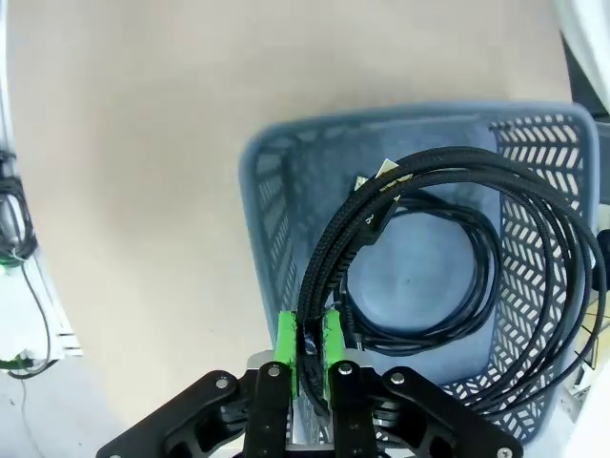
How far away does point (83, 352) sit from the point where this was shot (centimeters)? 34.1 cm
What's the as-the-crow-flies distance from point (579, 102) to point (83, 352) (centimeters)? 63.6 cm
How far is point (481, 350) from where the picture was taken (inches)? 13.3 in
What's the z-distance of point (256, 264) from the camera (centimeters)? 17.7 cm
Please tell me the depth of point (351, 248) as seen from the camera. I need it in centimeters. 14.0 cm
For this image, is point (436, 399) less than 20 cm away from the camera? yes
